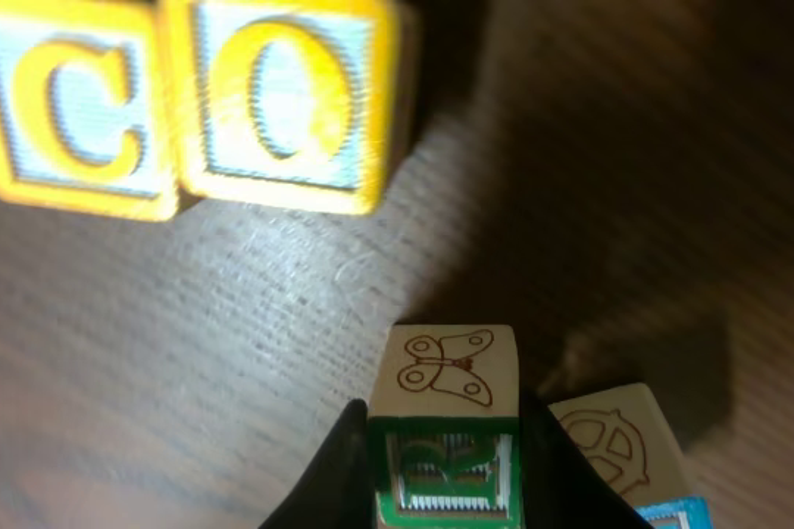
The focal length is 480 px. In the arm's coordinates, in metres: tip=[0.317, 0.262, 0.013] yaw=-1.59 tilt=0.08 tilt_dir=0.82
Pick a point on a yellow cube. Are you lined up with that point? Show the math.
Yellow cube: pixel (284, 63)
Going straight down, the gripper lands at: (428, 437)
Error right in the picture ≈ -0.018 m
Error up in the picture ≈ 0.069 m
Picture right, in the arm's axes = (cos(yaw), sin(yaw)) = (cos(-1.59), sin(-1.59)) = (-0.019, -1.000)
Picture up, in the arm's axes = (-sin(yaw), cos(yaw)) = (1.000, -0.019)
Move = error right · picture right + error up · picture up = -0.018 · (-0.019, -1.000) + 0.069 · (1.000, -0.019) = (0.069, 0.017) m
Goal = tip + move = (0.317, 0.262) + (0.069, 0.017) = (0.386, 0.279) m
Distance to move = √(0.069² + 0.017²) = 0.071 m
Lined up (within 0.02 m)? 0.071 ≥ 0.02, so no
